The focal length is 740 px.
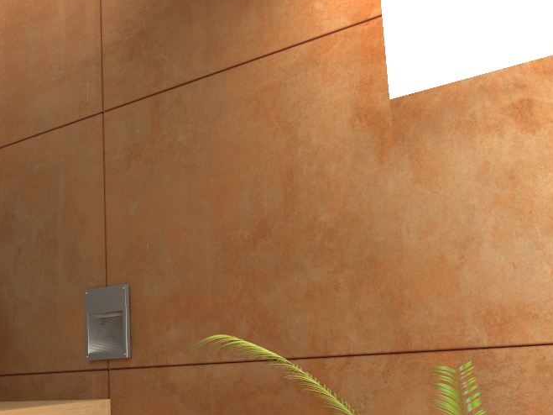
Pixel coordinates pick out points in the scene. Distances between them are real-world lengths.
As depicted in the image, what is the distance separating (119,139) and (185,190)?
409mm

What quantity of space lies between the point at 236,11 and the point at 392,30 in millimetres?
583

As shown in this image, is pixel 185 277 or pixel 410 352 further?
pixel 185 277

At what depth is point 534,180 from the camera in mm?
1865

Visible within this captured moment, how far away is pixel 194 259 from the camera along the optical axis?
2504 mm

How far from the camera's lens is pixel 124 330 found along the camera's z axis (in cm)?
263

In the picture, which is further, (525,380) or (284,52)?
(284,52)

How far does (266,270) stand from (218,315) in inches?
9.4

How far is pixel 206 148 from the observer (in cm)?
254

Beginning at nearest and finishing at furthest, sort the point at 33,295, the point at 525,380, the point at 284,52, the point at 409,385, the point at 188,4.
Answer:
1. the point at 525,380
2. the point at 409,385
3. the point at 284,52
4. the point at 188,4
5. the point at 33,295

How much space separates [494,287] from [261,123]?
927mm

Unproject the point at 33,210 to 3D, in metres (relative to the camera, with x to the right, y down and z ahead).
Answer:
(-0.99, 0.01, 3.05)

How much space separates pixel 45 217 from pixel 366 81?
1500 millimetres

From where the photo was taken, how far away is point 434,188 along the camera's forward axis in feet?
6.64

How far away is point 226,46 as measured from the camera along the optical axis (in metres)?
2.54

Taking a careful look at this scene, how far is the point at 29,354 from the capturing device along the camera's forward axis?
2.96m

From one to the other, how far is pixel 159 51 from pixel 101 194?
1.89ft

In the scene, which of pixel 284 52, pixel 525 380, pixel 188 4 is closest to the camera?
pixel 525 380

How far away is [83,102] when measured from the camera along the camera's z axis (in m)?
2.95

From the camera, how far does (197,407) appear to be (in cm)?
242

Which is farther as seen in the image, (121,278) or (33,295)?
(33,295)

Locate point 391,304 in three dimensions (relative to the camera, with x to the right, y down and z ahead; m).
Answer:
(0.32, 0.27, 2.05)

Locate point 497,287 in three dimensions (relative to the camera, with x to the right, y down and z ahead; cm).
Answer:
(56, 20, 189)
